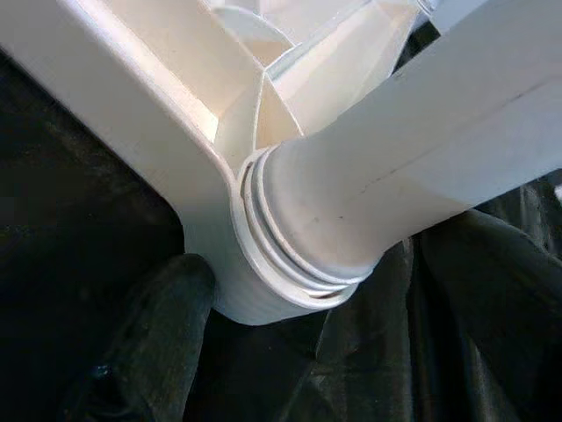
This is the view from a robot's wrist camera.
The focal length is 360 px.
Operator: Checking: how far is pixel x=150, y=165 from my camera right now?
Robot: 9.3 cm
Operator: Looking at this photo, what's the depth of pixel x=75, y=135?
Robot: 10.0 cm
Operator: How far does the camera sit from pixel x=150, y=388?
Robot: 6.0 cm
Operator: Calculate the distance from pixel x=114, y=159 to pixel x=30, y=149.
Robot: 2.0 cm
